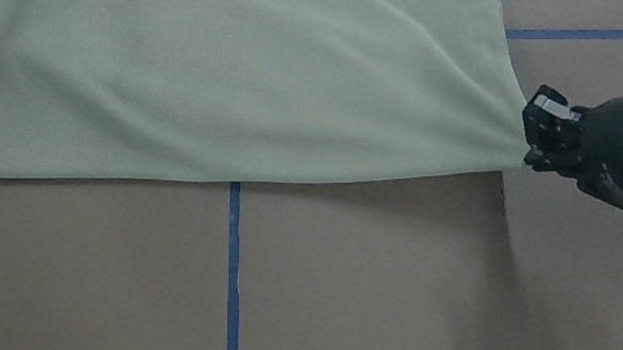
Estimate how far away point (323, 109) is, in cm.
86.0
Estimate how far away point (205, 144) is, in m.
0.845
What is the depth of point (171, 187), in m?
0.846
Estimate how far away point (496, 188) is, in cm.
84.9
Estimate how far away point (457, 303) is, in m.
0.811
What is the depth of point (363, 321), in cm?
79.9
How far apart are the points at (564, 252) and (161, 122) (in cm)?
38.6
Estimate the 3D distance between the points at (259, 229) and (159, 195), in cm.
9.7
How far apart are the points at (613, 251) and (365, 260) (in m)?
0.225
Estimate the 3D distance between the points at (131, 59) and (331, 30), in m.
0.193
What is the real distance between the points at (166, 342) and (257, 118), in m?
0.222
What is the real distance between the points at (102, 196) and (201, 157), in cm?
9.9
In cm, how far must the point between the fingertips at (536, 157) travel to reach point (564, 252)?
10.7
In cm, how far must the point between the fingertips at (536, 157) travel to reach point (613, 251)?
13.0
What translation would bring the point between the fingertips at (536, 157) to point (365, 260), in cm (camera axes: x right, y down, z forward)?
-14.0, 9.3, 4.4
